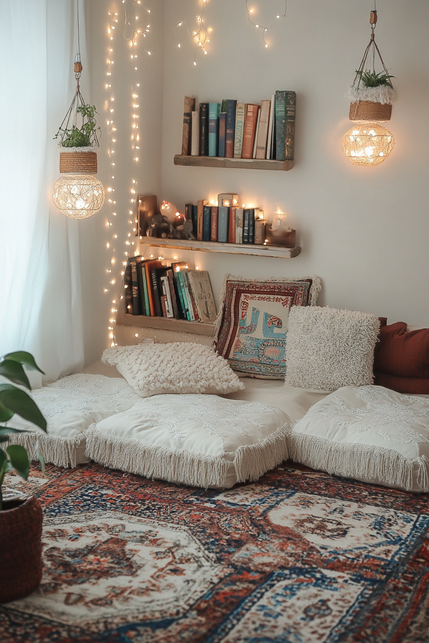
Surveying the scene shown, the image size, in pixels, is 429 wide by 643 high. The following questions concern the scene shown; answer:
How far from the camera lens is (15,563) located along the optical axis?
1469mm

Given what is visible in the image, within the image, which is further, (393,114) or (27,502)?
(393,114)

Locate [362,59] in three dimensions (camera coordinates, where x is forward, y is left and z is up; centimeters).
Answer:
(299, -72, 127)

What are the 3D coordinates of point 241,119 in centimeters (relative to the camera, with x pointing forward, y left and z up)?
(319, -14, 104)

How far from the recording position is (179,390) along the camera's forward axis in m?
2.67

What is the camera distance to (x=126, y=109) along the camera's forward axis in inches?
129

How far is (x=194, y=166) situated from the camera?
11.3 ft

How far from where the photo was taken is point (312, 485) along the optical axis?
2174 millimetres

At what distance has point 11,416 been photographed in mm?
1515

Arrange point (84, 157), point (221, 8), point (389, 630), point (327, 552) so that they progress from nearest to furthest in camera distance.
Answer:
point (389, 630) → point (327, 552) → point (84, 157) → point (221, 8)

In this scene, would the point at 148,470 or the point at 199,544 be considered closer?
the point at 199,544

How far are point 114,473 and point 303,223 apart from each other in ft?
5.53

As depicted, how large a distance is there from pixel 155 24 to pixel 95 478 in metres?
2.49

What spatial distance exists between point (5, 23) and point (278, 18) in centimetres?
141

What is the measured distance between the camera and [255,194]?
3355 millimetres

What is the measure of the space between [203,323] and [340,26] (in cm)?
165

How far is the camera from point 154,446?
220 cm

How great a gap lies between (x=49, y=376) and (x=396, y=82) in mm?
2155

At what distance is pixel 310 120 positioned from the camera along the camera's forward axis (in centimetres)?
315

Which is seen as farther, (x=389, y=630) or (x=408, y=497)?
(x=408, y=497)

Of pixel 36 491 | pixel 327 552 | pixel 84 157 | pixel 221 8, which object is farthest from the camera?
pixel 221 8

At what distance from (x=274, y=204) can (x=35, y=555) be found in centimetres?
229

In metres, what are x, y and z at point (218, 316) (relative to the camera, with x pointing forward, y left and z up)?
(3.32, -0.02, 0.02)
